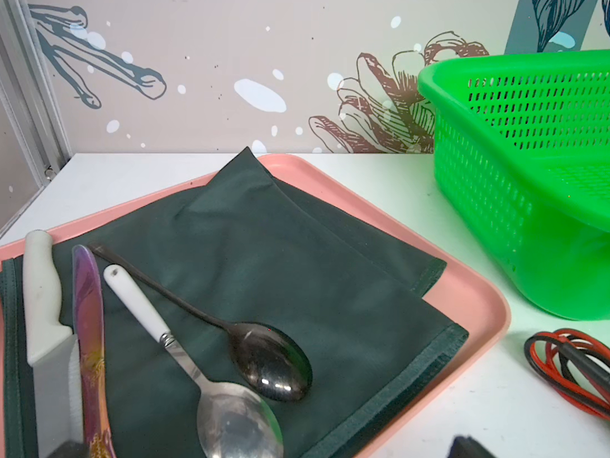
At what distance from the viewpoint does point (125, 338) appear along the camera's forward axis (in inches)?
8.75

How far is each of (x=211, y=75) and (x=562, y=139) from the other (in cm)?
37.9

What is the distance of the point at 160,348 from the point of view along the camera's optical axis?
21.9cm

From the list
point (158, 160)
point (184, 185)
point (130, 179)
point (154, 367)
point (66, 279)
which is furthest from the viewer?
point (158, 160)

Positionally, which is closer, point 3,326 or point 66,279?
point 3,326

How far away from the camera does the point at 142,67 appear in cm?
42.8

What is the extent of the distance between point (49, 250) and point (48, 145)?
235mm

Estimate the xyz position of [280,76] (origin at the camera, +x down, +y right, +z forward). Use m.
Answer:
(-0.166, -0.031, 0.445)

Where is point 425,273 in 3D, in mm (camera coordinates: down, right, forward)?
(30, 85, 277)

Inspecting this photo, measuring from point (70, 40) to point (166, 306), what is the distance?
1.130ft

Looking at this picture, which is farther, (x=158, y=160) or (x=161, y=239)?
(x=158, y=160)

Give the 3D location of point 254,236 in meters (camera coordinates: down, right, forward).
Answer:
(0.006, -0.042, 0.298)

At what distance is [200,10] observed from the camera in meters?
0.406

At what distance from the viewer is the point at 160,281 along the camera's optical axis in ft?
0.856

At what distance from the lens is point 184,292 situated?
25.4 centimetres

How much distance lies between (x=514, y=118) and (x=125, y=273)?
1.257 feet

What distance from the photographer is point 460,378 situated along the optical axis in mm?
227

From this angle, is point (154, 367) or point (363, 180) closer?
point (154, 367)

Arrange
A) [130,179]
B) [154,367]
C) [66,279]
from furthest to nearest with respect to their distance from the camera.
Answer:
[130,179]
[66,279]
[154,367]

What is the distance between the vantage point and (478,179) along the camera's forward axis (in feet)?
0.975

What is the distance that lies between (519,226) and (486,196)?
3.8 centimetres

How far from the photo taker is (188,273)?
26.7 centimetres

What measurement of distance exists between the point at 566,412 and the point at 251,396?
0.558 feet
